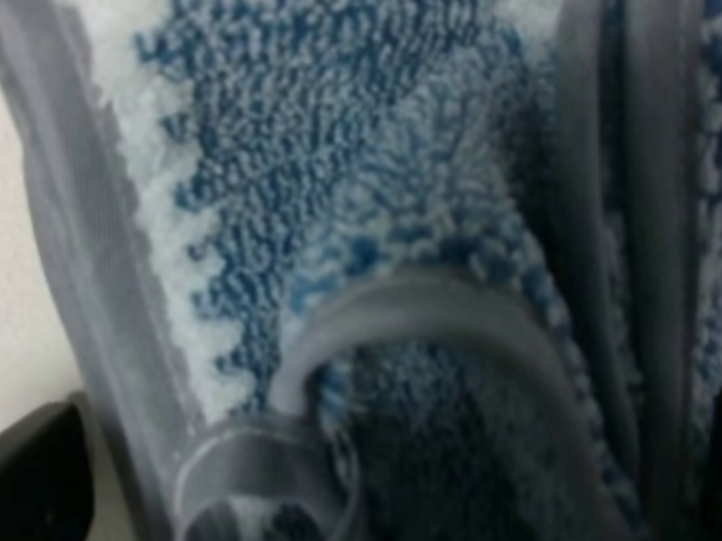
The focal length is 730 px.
How far from point (x=70, y=518) is point (x=36, y=504)?
a. 1.0 cm
b. 2.1 cm
a. 1.0 cm
Tell me how far into the scene point (x=43, y=530) sits, measured from the camera.
a. 9.5 cm
b. 20.0 cm
a. 9.5 cm
What's the straight distance from point (x=43, y=530) over to point (x=38, y=260)?
a. 1.7 cm
b. 3.9 cm
c. 2.6 cm
d. 5.9 cm
b. 3.9 cm
